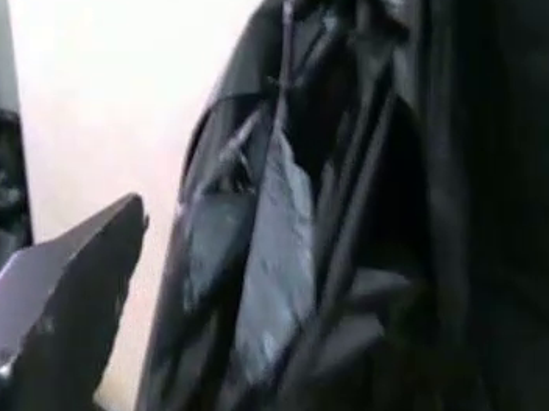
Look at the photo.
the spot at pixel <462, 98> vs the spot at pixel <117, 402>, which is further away the spot at pixel <117, 402>
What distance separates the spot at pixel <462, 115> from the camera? 32.2 cm
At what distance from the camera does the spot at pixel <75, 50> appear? 64.1 cm
